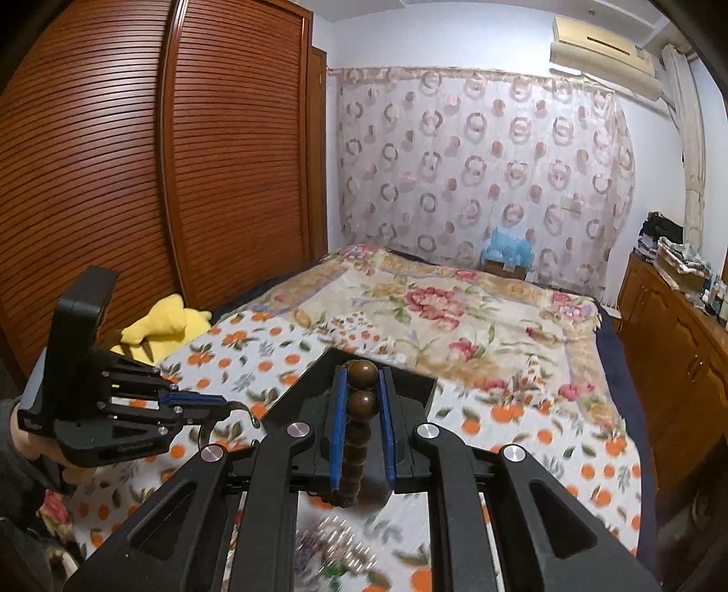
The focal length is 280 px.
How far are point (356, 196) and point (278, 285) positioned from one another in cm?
140.3

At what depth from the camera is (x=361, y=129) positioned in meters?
1.90

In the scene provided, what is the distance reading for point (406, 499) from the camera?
8.36 inches

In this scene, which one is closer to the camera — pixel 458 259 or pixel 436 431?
pixel 436 431

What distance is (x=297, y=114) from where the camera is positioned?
3.516ft

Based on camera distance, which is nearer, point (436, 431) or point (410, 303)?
point (436, 431)

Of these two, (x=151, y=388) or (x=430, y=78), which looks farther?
(x=430, y=78)

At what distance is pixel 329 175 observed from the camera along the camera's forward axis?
6.984ft

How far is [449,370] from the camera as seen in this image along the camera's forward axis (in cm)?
75.4

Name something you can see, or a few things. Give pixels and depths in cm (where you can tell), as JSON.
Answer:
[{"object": "brown wooden bead bracelet", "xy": [362, 400]}, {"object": "wooden wardrobe", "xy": [136, 182], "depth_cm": 59.5}]

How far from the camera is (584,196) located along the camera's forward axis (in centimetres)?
134.6

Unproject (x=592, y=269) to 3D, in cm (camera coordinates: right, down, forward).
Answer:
(163.3, -26.6, 148.6)

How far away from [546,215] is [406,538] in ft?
6.74

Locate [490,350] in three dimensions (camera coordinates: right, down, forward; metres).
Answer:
(0.414, 0.141, 0.834)

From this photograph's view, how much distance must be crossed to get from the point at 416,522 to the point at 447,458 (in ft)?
0.64

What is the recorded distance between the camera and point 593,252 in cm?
144.4

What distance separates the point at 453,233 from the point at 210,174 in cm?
169.0

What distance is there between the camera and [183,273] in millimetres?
824
